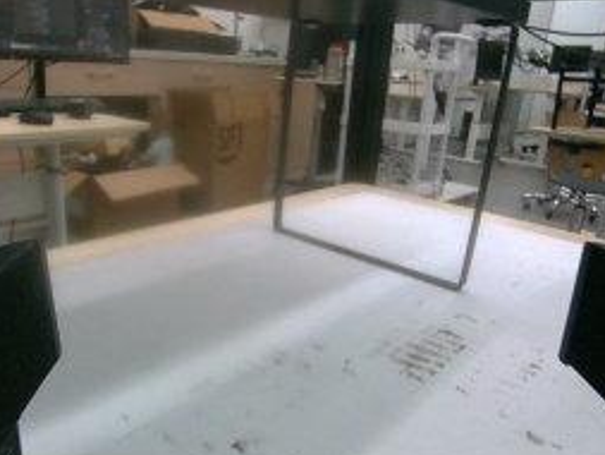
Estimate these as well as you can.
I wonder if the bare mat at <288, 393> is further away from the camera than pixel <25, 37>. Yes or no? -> No
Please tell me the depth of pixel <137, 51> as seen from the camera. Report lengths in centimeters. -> That's 263.5 cm.
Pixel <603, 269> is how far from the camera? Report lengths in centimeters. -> Estimated at 8.7 cm.
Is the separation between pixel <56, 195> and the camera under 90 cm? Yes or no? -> No
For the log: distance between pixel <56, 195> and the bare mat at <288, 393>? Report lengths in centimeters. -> Roughly 164.7 cm.
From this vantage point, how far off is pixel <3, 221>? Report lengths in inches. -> Somewhere near 65.9 in.
